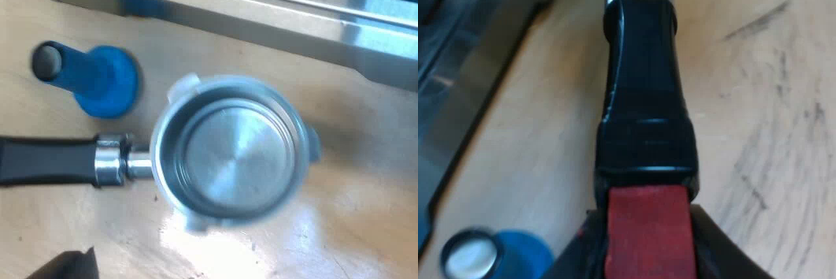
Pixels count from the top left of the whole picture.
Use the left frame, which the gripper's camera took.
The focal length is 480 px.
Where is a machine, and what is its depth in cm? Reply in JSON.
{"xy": [330, 20], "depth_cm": 25.3}
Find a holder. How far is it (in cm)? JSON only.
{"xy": [228, 149], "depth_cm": 21.6}
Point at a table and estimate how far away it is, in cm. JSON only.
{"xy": [378, 201], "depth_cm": 29.9}
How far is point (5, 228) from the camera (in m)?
0.371
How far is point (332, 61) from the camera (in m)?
0.289
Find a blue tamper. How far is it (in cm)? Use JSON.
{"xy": [99, 80], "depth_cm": 31.5}
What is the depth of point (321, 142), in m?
0.309
